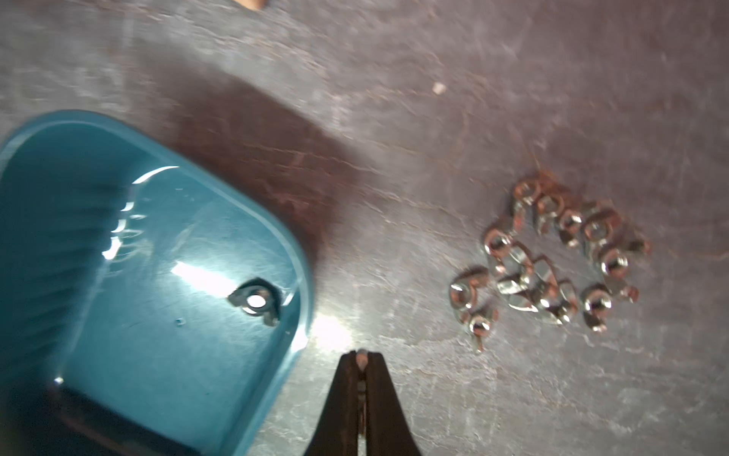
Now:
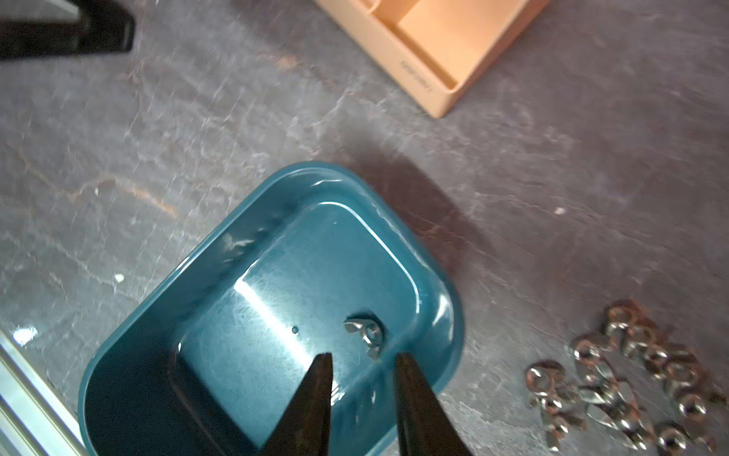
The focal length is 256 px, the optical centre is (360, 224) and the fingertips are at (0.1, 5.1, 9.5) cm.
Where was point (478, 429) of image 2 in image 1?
[405, 356]
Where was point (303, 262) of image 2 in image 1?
[158, 250]
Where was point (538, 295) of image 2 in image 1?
[435, 197]
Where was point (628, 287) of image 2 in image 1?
[533, 155]
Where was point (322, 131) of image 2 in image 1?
[122, 77]
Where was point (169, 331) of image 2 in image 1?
[34, 370]
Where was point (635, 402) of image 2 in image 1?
[552, 278]
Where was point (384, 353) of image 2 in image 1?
[282, 314]
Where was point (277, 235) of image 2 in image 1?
[112, 228]
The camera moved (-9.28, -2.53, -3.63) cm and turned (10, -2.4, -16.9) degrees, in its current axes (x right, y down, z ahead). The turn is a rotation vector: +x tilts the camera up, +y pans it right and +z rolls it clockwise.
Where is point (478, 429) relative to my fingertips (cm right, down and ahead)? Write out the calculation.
Same point in image 1: (405, 356)
Lens distortion: small
Without the rotation = (405, 356) rotated by (-10, 2.4, 16.9) degrees = (369, 430)
Shift in x = 369 − 478 = -109 px
Pixels from centre = 369 − 360 = 9 px
Depth = (focal length × move right − pixels from centre × move ahead) ÷ shift = (256 × (-9.28) − 9 × (-3.63)) ÷ (-109) = (-2375.68 − (-32.67)) ÷ (-109) = -2343.01 ÷ (-109) = 21.5 cm
Right of the camera ≈ 10.1 cm
Down from the camera ≈ 16.1 cm
Offset = (right, down, depth) − fingertips = (10.1, 16.1, 21.5) − (0.1, 5.1, 9.5) = (10.0, 11.0, 12.0) cm
Would the fingertips close on that exact spot? no
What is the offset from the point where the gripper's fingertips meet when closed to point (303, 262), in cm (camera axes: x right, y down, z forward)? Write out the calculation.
Same point in image 1: (158, 250)
Lens distortion: small
Without the rotation = (158, 250) rotated by (-10, 2.4, 16.9) degrees = (167, 236)
Shift in x = 167 − 303 = -136 px
Pixels from centre = 167 − 360 = -193 px
Depth = (focal length × move right − pixels from centre × move ahead) ÷ shift = (256 × (-9.28) − (-193) × (-3.63)) ÷ (-136) = (-2375.68 − 700.59) ÷ (-136) = -3076.27 ÷ (-136) = 22.6 cm
Right of the camera ≈ -5.0 cm
Down from the camera ≈ 3.2 cm
Offset = (right, down, depth) − fingertips = (-5.0, 3.2, 22.6) − (0.1, 5.1, 9.5) = (-5.1, -1.9, 13.1) cm
Would the fingertips close on that exact spot? no
